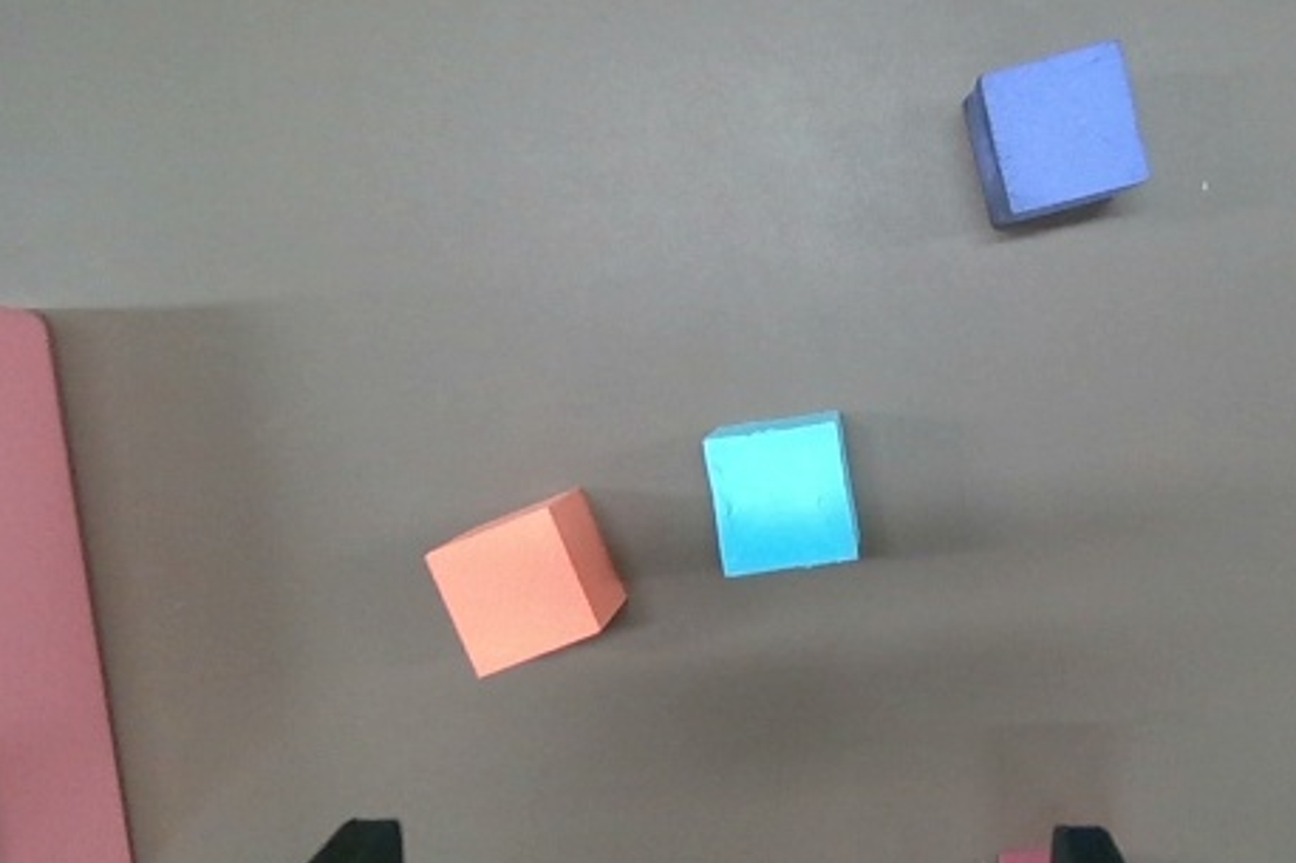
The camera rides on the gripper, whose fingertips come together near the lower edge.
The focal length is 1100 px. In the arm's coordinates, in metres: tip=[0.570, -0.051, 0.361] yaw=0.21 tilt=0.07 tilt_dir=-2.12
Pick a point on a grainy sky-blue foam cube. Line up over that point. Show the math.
Grainy sky-blue foam cube: at (782, 496)
Going straight down, the gripper lands at: (810, 484)
Error right in the picture ~ -0.012 m
Error up in the picture ~ -0.005 m
Picture right, in the arm's axes = (cos(yaw), sin(yaw)) = (cos(0.21), sin(0.21)) = (0.978, 0.208)
Picture up, in the arm's axes = (-sin(yaw), cos(yaw)) = (-0.208, 0.978)
Move = error right * picture right + error up * picture up = -0.012 * (0.978, 0.208) + (-0.005) * (-0.208, 0.978) = (-0.011, -0.007) m
Target = tip + move = (0.570, -0.051) + (-0.011, -0.007) = (0.559, -0.058) m
Length of the move = sqrt((-0.011)**2 + (-0.007)**2) = 0.013 m
Already lined up (within 0.02 m)? 0.013 < 0.02, so yes
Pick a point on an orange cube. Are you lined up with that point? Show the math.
Orange cube: at (530, 587)
Going straight down, the gripper lands at: (810, 484)
Error right in the picture ~ -0.123 m
Error up in the picture ~ -0.042 m
Picture right, in the arm's axes = (cos(yaw), sin(yaw)) = (cos(0.21), sin(0.21)) = (0.978, 0.208)
Picture up, in the arm's axes = (-sin(yaw), cos(yaw)) = (-0.208, 0.978)
Move = error right * picture right + error up * picture up = -0.123 * (0.978, 0.208) + (-0.042) * (-0.208, 0.978) = (-0.112, -0.067) m
Target = tip + move = (0.570, -0.051) + (-0.112, -0.067) = (0.458, -0.118) m
Length of the move = sqrt((-0.112)**2 + (-0.067)**2) = 0.131 m
Lined up (within 0.02 m)? 0.131 >= 0.02, so no
